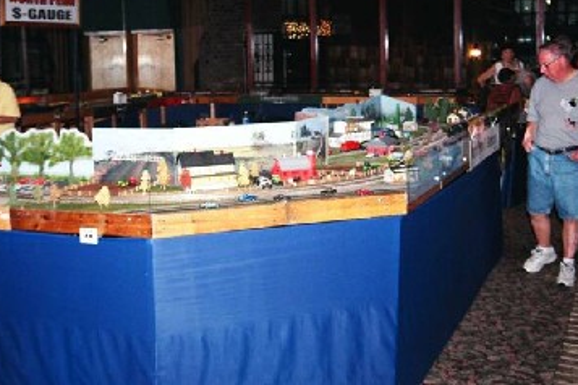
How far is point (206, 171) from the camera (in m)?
3.518
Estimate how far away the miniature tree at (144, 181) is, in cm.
353.4
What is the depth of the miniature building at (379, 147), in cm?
463.3
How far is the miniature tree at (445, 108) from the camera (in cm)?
611.7
